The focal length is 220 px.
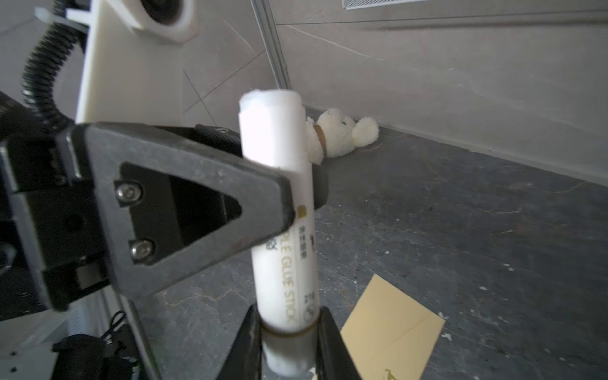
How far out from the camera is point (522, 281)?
34.1 cm

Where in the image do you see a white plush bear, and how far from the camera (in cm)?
(333,137), 52.2 cm

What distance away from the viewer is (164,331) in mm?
417

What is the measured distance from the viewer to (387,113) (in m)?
0.607

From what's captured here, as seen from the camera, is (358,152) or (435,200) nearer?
(435,200)

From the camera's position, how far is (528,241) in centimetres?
37.0

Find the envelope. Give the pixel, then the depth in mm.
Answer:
(392, 320), 346 mm

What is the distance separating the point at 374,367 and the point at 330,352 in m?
0.331

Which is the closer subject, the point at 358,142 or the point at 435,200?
the point at 435,200

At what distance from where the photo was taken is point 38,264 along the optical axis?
0.073 metres

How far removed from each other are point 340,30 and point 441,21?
0.721ft

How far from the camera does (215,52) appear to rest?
592 mm

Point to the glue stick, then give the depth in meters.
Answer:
[279, 137], 0.069 meters

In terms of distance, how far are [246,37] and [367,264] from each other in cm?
66.4

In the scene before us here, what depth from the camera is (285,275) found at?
72 mm

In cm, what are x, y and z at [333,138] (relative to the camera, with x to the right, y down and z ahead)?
(6.6, -11.3, 52.3)

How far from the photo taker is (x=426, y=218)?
43.0 centimetres

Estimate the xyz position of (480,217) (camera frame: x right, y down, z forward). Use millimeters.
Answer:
(312, 45, 409)

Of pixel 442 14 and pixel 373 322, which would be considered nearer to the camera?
pixel 373 322

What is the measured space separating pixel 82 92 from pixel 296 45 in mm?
682
